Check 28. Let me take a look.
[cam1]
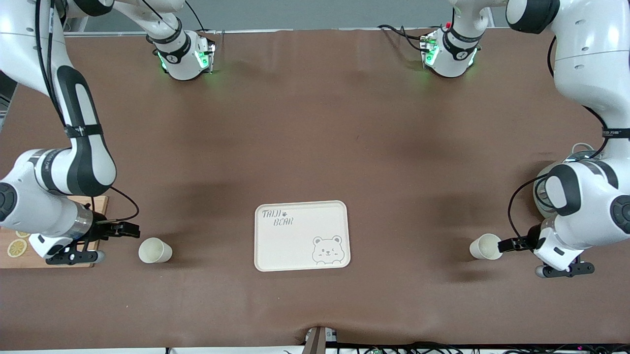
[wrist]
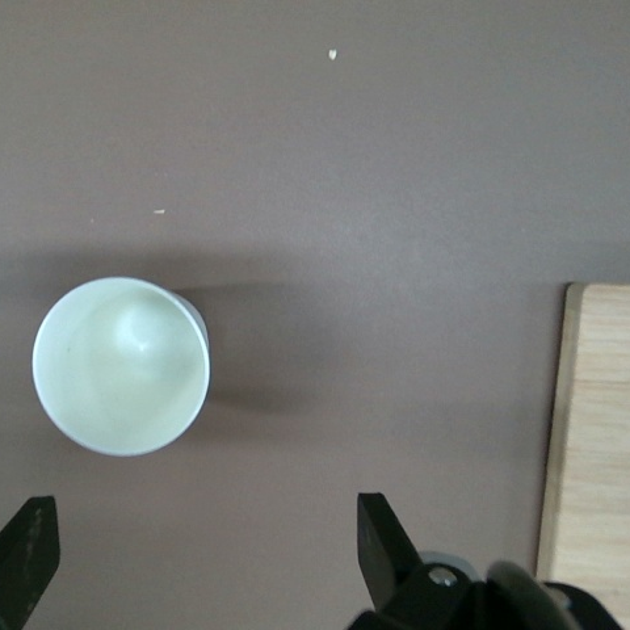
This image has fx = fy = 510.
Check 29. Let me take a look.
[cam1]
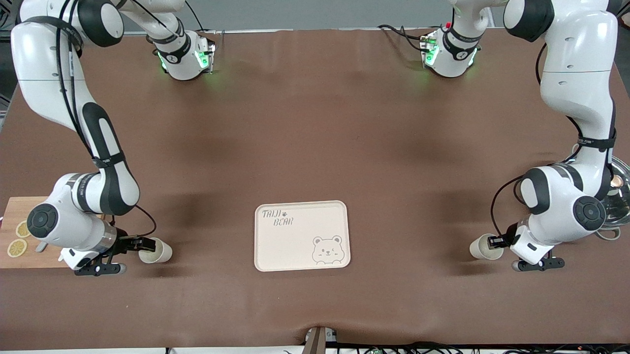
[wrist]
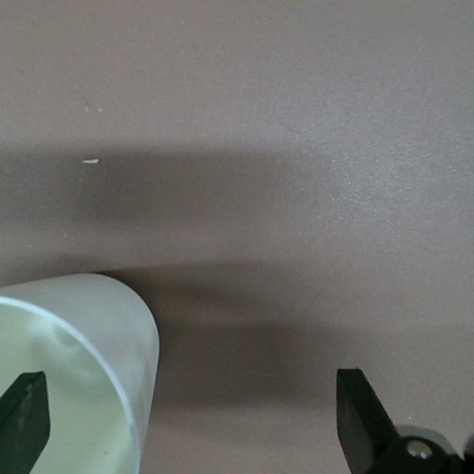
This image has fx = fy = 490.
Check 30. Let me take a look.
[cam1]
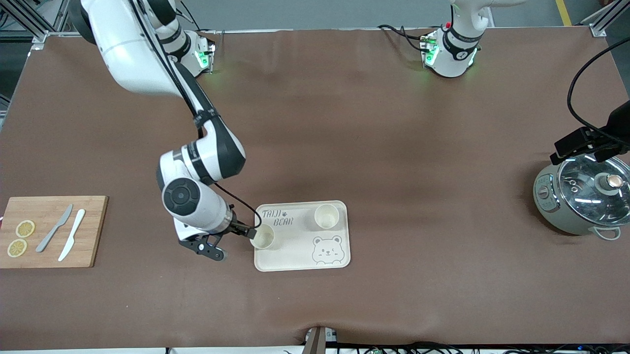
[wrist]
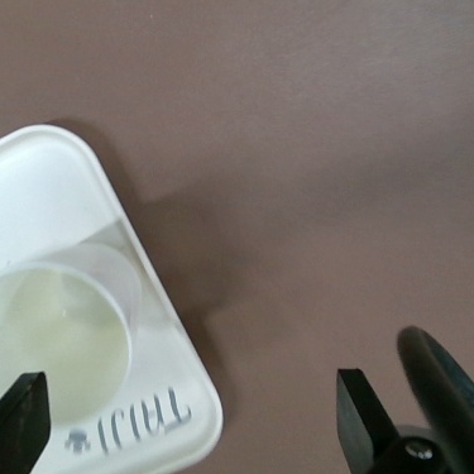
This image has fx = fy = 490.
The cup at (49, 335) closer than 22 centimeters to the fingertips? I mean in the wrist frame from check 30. yes
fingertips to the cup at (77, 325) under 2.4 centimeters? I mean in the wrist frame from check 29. no
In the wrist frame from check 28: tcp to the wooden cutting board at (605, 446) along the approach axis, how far 10.6 centimeters
